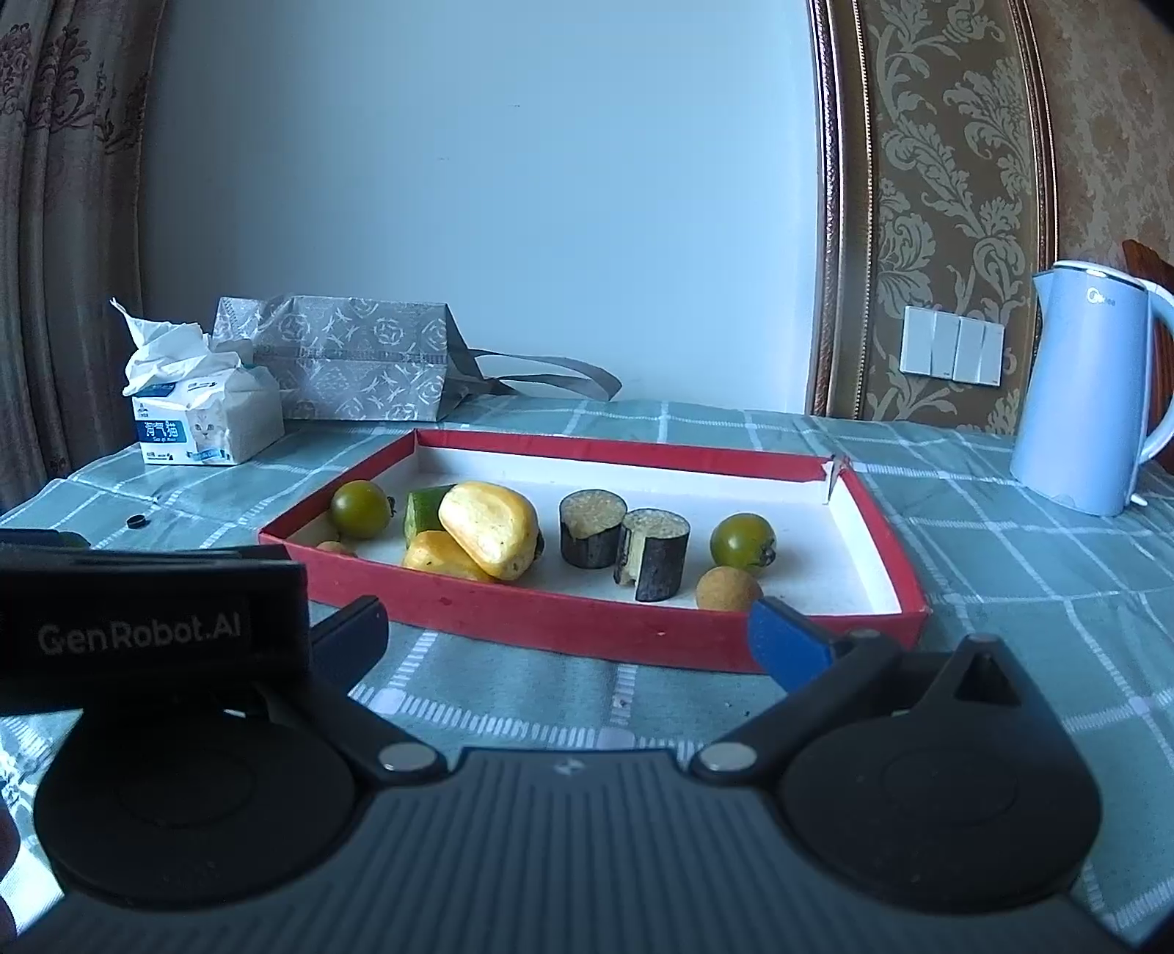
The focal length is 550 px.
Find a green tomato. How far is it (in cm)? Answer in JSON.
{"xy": [360, 508], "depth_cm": 29.9}
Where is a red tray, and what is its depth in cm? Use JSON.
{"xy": [588, 628], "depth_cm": 21.1}
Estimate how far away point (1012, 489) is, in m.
0.391
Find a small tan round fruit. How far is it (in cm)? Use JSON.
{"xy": [727, 589], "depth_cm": 22.8}
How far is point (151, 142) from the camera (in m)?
0.753
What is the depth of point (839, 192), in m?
0.560
